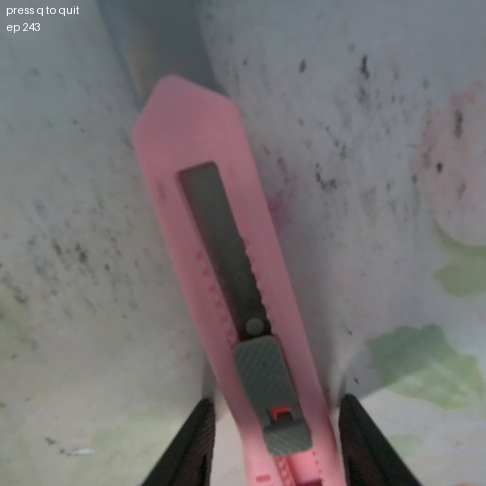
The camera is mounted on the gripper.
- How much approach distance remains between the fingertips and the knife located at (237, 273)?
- 0.5 cm
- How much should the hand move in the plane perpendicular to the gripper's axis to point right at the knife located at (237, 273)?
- left: 0.9 cm, then up: 4.8 cm
